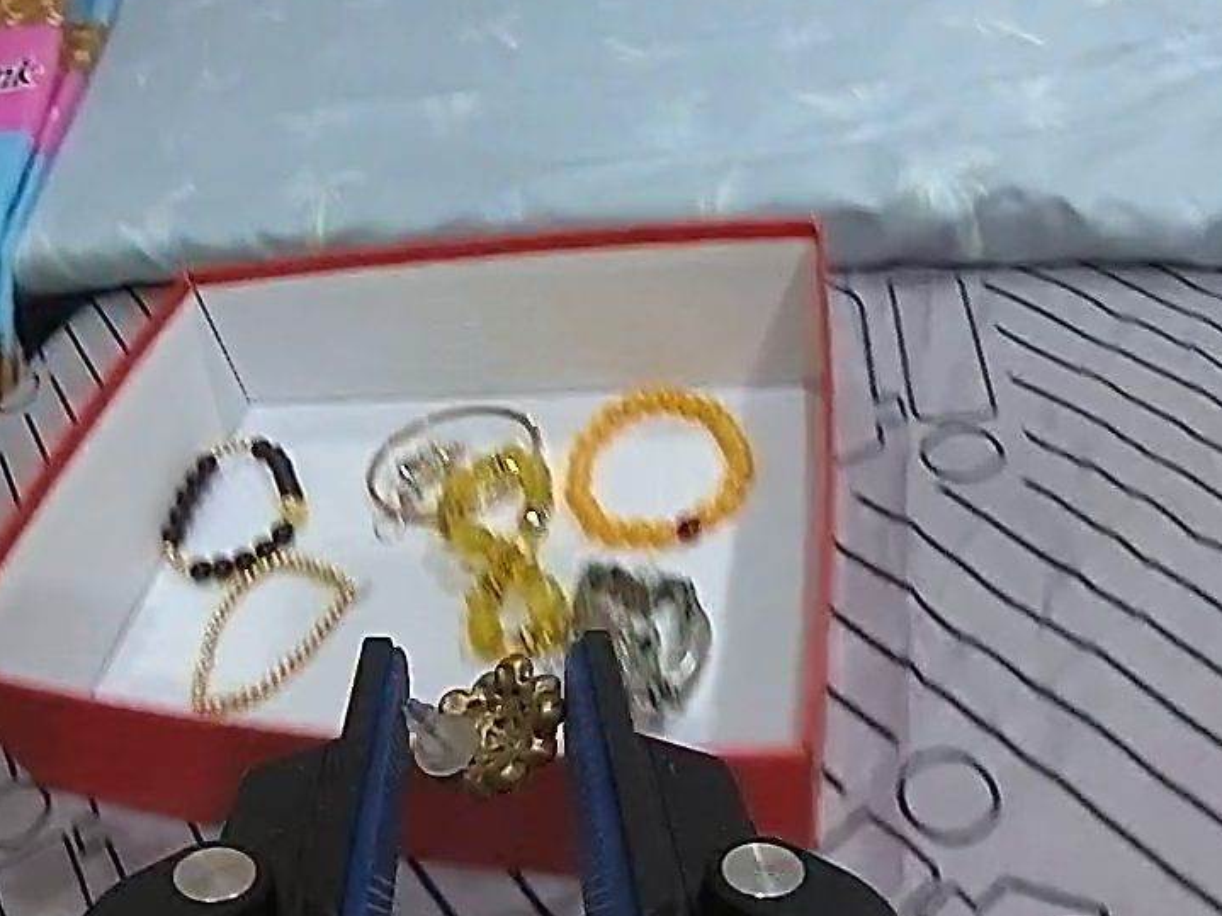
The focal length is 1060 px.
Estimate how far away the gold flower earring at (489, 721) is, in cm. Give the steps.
Physical span ≈ 1.4 cm
Edge pixels: (472, 684), (520, 787)
Span in the image = √((520 - 472)² + (787 - 684)²) = 114 px
Depth = focal length × physical span / span in the image = 1060 × 1.4 / 114 = 13.0 cm
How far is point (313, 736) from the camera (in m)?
0.210
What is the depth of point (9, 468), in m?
0.424
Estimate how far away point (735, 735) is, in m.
0.256
